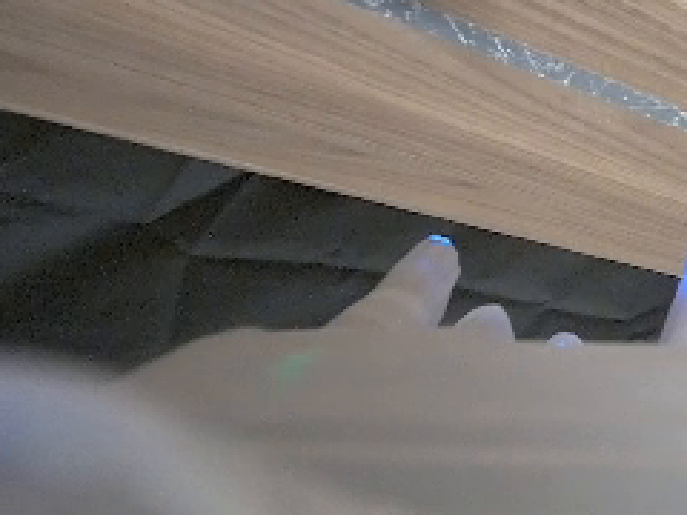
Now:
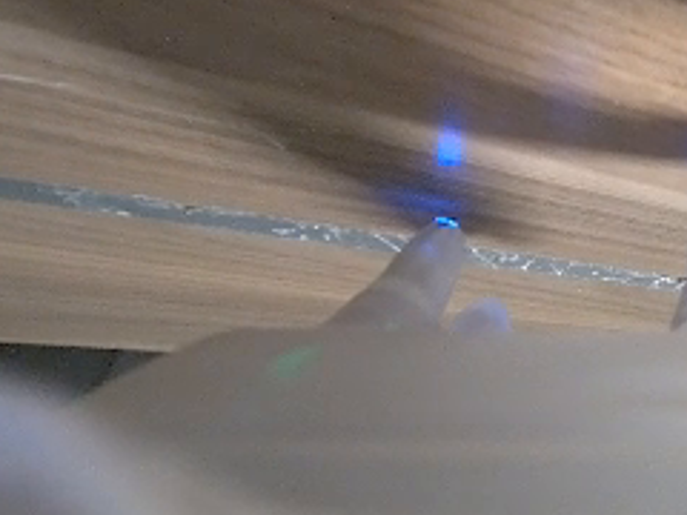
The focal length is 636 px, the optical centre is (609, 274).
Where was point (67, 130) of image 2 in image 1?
out of view
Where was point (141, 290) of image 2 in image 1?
[232, 70]
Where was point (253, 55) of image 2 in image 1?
out of view
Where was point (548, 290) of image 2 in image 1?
[580, 118]
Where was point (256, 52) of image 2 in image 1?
out of view
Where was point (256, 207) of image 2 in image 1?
out of view
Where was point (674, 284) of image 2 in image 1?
out of view
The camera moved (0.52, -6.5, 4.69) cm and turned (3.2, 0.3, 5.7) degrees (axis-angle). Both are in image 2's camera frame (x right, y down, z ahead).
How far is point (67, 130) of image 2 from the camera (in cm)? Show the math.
Match in image 1: out of view, so can't triangulate
Depth ≈ 15.5 cm
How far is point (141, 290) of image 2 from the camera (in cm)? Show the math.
Match in image 1: (232, 70)
Lens distortion: small, but non-square pixels can throw off triangulation
Depth ≈ 28.1 cm
